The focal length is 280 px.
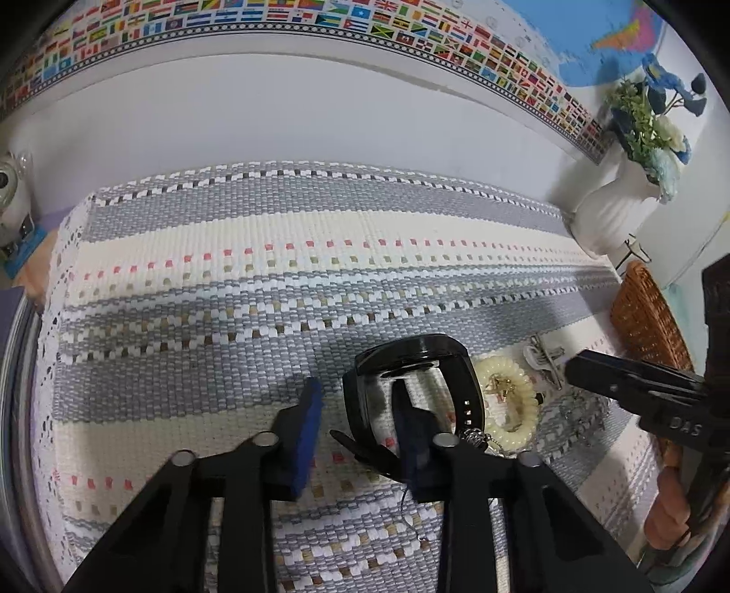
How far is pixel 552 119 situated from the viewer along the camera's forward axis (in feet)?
0.717

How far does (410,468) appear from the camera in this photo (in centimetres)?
6.9

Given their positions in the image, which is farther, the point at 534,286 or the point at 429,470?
the point at 534,286

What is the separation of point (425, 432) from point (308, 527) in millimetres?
70

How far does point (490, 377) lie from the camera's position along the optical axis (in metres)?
0.145

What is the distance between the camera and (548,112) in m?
0.209

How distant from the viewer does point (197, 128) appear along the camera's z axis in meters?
0.159

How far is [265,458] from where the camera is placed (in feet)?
0.227

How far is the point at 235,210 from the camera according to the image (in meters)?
0.169

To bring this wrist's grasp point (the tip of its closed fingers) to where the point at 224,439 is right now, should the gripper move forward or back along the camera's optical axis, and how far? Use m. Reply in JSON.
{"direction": "back", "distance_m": 0.025}

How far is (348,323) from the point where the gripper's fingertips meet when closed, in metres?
0.038

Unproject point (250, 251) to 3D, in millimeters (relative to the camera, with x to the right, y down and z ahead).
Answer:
(-66, -37, 158)

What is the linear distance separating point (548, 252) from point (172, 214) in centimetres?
37.0

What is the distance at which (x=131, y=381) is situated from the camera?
10.3cm

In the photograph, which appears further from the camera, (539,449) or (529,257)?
(529,257)

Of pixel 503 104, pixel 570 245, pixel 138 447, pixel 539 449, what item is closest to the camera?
pixel 138 447

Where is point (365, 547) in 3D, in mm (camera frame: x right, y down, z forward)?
(3, 104, 92)

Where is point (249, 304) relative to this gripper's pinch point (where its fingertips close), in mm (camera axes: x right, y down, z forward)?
(-59, -39, 13)

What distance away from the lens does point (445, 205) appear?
9.25 inches

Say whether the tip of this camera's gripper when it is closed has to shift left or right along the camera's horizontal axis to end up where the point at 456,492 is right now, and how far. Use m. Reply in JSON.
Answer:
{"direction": "right", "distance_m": 0.024}

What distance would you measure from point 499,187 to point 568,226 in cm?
16.7

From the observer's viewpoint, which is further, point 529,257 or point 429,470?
point 529,257

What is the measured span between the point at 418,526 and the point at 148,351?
0.158 m

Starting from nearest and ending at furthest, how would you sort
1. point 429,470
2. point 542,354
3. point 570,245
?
point 429,470 → point 542,354 → point 570,245

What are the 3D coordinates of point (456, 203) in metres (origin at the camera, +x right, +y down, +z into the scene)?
(0.094, -0.104, 0.244)

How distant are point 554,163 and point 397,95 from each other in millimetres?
261

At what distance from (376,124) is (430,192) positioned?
80mm
